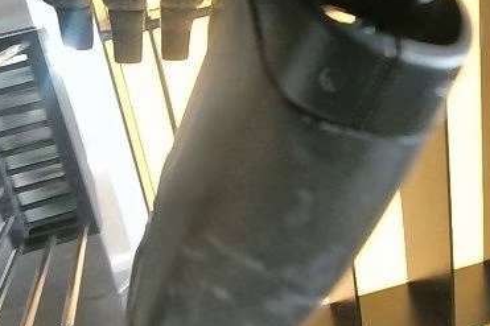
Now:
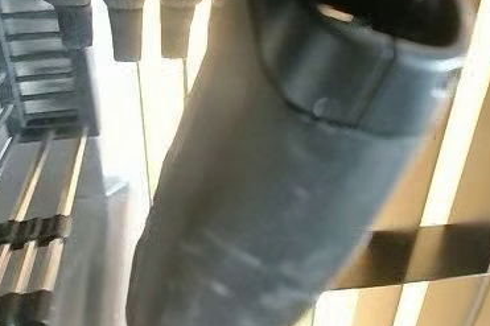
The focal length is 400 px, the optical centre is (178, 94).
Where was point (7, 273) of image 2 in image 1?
out of view
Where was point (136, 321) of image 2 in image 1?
on the gripper
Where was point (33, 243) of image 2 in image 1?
out of view
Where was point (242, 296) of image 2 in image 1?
on the gripper
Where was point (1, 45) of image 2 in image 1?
out of view
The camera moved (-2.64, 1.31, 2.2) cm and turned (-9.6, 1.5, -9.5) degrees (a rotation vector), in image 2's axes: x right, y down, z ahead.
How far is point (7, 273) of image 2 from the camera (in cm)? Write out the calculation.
Match in image 1: out of view, so can't triangulate
Depth ≈ 24.3 cm
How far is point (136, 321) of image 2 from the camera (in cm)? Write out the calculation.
Match in image 1: it moves with the camera, so can't triangulate
Depth ≈ 8.5 cm
